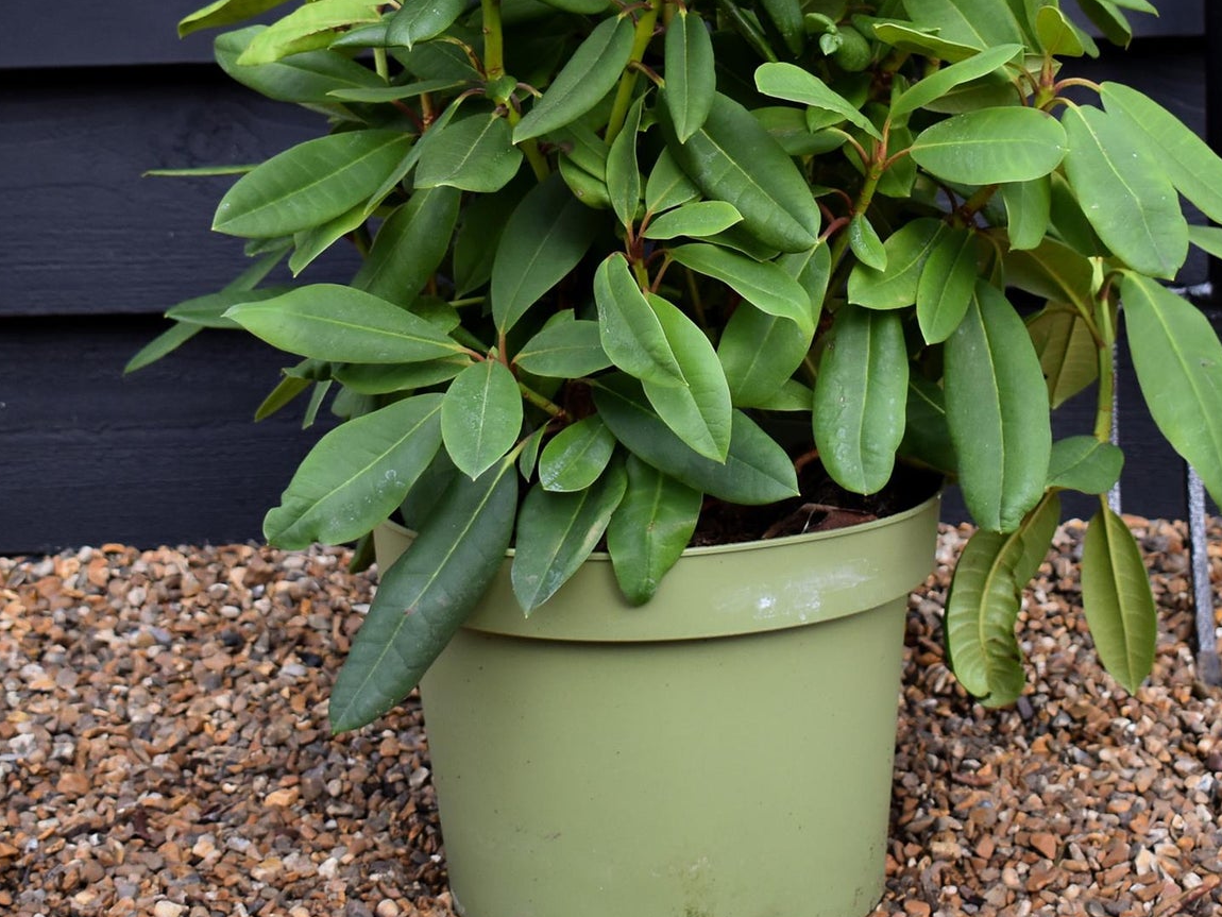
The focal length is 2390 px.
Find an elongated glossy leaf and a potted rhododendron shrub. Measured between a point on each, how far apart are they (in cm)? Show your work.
Elongated glossy leaf: at (427, 596), depth ≈ 112.2 cm
Potted rhododendron shrub: at (707, 264), depth ≈ 112.2 cm
Difference across the image ≈ 20.4 cm
Depth difference = 112.2 - 112.2 = 0.0 cm
Total distance = sqrt(difference across the image^2 + depth difference^2) = sqrt(20.4^2 + 0.0^2) = 20.4 cm
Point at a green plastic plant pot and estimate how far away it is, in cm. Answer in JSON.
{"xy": [679, 746], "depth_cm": 118.3}
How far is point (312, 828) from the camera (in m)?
1.362
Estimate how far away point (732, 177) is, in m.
1.125
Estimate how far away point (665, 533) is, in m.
1.127
